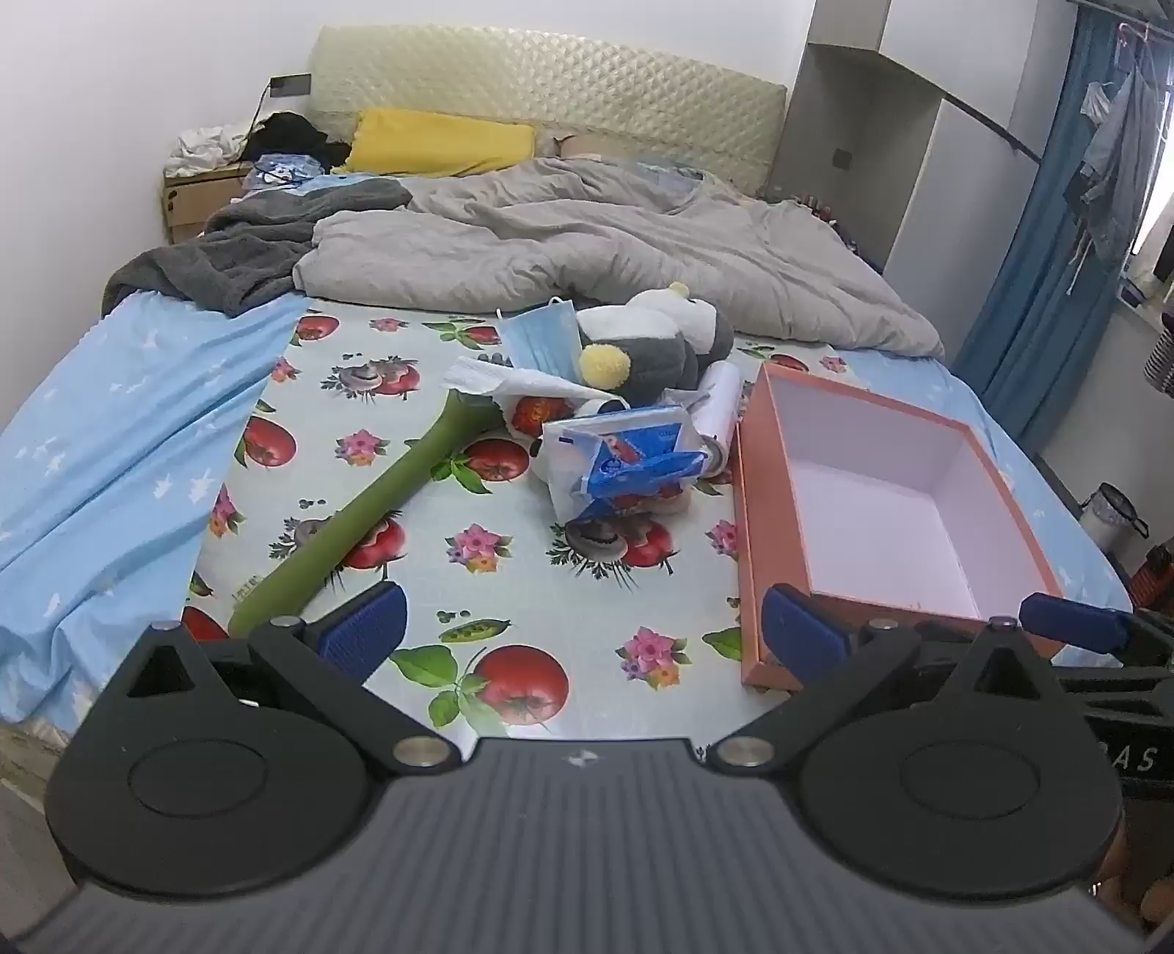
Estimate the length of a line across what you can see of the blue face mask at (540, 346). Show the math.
True span ≈ 8.2 cm
Edges: (507, 352), (580, 339)
Span in the image = √((580 − 507)² + (352 − 339)²) = 74 px
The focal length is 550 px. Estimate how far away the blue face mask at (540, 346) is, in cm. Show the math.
Depth = focal length × true span ÷ span in the image = 550 × 8.2 ÷ 74 = 60.9 cm
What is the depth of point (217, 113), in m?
1.366
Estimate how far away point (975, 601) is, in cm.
49.6
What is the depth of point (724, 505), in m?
0.580
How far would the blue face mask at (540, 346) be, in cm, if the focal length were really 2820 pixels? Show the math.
Depth = focal length × true span ÷ span in the image = 2820 × 8.2 ÷ 74 = 312.5 cm
